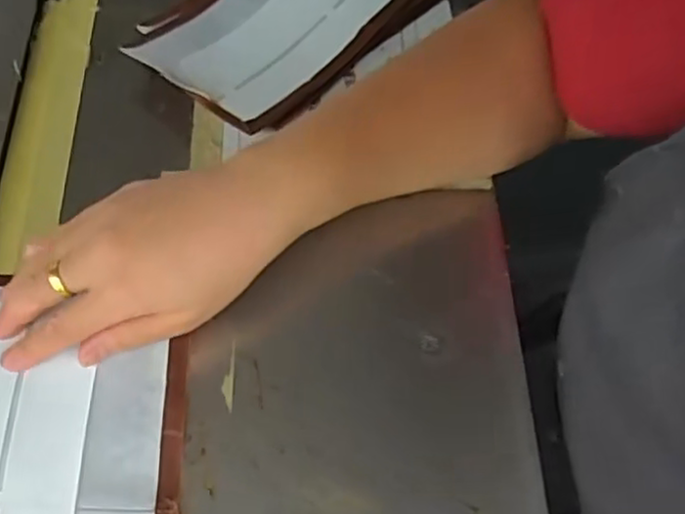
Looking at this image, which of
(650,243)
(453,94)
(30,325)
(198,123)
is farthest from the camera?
(198,123)

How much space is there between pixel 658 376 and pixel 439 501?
0.110 metres

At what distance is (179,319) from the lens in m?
0.322

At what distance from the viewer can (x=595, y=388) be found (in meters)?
0.310

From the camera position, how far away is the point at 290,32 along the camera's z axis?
0.436 m

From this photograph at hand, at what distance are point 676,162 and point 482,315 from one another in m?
0.115

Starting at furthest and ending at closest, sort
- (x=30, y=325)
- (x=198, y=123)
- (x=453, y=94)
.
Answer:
(x=198, y=123)
(x=453, y=94)
(x=30, y=325)

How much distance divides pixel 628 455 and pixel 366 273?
143 millimetres

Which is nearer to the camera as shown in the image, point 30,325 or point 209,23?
point 30,325

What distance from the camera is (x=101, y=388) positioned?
1.074ft

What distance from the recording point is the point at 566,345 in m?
0.346

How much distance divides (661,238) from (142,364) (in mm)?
230

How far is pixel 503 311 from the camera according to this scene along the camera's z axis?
0.369 m

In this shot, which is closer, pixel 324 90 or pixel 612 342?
pixel 612 342

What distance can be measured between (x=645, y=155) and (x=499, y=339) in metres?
0.109

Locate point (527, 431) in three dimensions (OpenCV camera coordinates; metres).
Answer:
(0.084, 0.082, 0.345)

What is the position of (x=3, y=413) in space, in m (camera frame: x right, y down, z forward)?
(-0.164, 0.076, 0.318)

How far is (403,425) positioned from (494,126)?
156 millimetres

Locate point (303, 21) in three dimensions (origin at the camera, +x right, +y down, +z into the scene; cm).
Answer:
(-2.6, -14.7, 44.5)

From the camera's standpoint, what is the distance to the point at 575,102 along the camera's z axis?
36.0 centimetres

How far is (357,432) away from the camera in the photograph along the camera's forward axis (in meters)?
0.334

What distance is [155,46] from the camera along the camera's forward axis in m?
0.413
